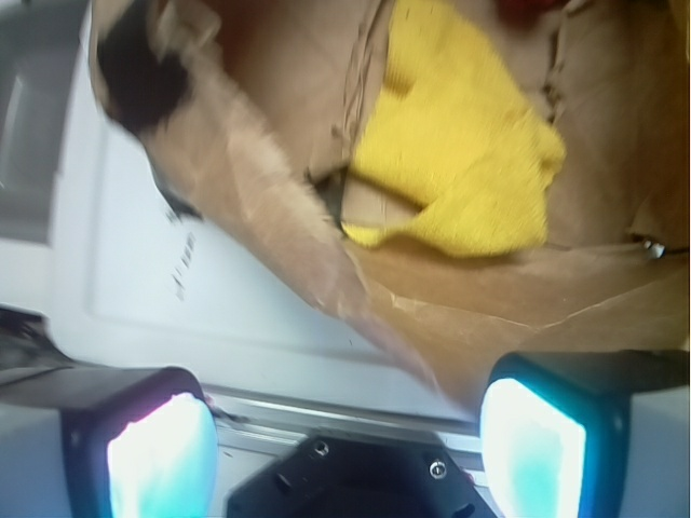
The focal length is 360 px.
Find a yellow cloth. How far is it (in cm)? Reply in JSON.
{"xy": [465, 163], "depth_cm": 16.6}
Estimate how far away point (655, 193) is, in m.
0.174
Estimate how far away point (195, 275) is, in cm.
20.1
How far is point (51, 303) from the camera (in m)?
0.207
